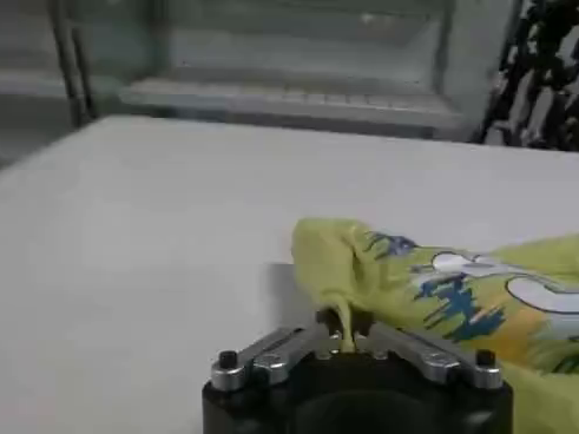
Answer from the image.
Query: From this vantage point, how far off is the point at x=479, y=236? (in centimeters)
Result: 36.0
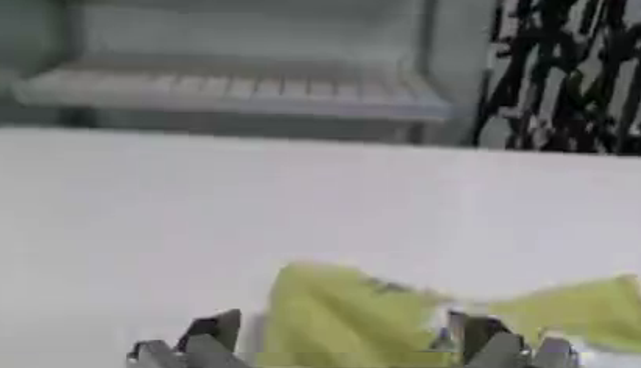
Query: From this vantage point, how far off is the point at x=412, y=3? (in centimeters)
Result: 138.3
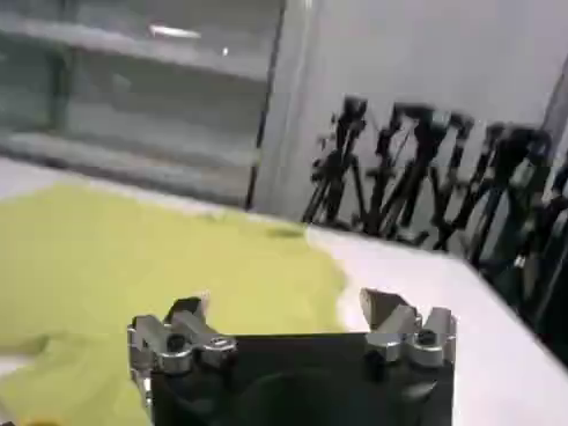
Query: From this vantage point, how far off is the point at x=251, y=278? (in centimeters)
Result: 46.7
